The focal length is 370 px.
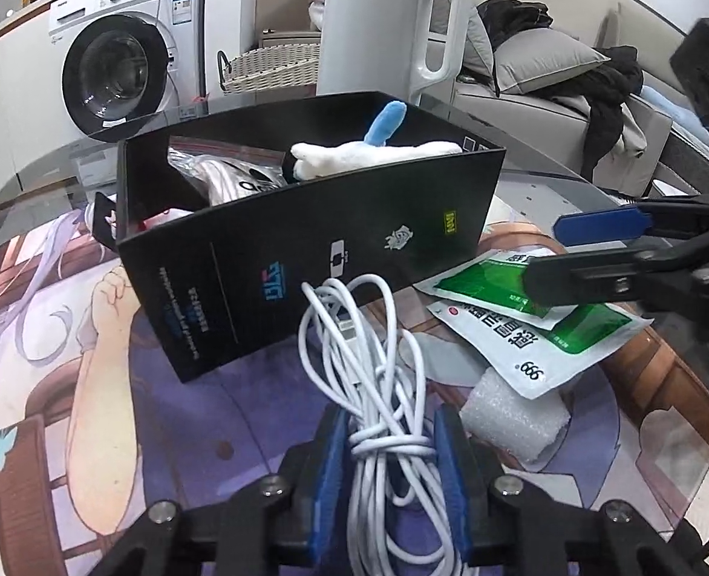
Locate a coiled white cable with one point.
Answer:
(388,340)

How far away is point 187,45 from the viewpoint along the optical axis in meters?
1.005

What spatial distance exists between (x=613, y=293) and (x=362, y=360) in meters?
0.092

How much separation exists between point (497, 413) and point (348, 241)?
0.091 m

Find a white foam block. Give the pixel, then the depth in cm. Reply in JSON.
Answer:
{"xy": [514, 417], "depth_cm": 11.9}

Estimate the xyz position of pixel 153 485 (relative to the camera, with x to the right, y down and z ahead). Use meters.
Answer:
(-0.080, 0.073, 0.113)

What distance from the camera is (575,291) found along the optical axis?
0.390 ft

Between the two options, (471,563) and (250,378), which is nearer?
(471,563)

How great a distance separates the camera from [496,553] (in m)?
0.059

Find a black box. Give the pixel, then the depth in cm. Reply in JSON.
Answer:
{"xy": [310, 244], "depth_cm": 14.5}

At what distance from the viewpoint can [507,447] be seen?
4.98 inches

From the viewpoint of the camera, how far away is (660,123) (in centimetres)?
118.4

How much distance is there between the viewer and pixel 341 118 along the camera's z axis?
0.232 metres

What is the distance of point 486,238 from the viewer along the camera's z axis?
240 mm

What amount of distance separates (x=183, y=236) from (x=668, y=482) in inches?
9.05

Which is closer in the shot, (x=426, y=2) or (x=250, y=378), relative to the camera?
(x=250, y=378)

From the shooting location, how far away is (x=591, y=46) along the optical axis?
1.550 metres

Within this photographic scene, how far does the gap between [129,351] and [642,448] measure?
25.5cm

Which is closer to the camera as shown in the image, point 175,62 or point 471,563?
point 471,563

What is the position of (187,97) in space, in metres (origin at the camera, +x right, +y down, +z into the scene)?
(-0.623, -0.705, 1.138)
